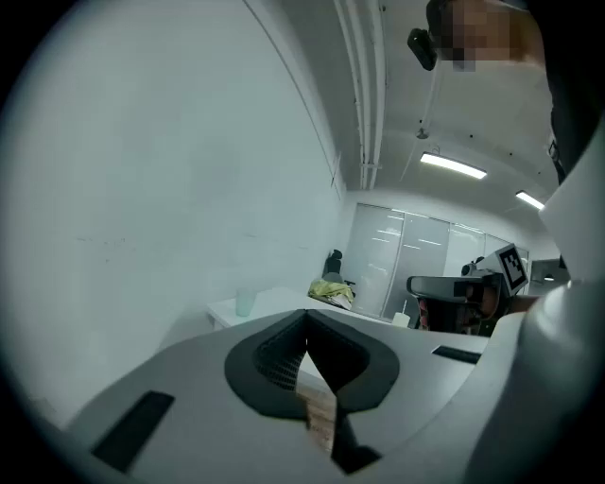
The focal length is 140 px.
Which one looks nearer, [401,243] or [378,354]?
[378,354]

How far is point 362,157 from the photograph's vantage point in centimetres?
205.2

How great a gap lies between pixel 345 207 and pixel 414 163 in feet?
6.423

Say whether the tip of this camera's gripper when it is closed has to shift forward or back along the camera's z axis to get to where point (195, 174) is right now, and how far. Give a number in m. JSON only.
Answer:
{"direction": "forward", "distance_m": 0.298}

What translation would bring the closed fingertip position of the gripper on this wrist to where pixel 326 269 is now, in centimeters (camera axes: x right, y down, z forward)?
(44.7, 50.1, 263.0)

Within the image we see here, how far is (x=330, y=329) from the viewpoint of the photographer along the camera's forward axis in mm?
74

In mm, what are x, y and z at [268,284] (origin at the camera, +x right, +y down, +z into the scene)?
(-260, 321, 1036)

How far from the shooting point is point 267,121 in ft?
2.084

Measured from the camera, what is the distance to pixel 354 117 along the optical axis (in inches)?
79.54

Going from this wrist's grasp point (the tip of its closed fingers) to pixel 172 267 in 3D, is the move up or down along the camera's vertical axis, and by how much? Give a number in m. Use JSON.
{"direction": "down", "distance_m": 0.037}

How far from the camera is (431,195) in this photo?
2.555 meters

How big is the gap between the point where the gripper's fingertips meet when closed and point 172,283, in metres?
0.577

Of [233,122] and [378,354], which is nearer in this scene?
[378,354]

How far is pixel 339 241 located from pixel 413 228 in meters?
1.684

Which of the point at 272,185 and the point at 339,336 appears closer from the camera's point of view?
the point at 339,336

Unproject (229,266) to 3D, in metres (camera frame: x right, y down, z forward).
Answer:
(-0.368, 0.122, 0.657)

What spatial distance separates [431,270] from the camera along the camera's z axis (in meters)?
2.421

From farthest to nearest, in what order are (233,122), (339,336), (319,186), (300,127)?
(319,186), (300,127), (233,122), (339,336)

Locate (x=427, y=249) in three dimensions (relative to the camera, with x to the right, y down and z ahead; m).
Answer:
(2.680, 0.160, 2.504)

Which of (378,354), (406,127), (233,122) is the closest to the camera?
(378,354)

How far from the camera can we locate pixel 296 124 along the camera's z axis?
86.7 cm

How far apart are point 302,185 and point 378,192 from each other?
8.470ft

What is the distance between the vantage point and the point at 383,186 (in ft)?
9.690

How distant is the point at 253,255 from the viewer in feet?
2.680

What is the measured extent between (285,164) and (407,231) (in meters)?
3.023

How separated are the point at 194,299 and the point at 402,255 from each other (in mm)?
3382

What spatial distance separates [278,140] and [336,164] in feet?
4.805
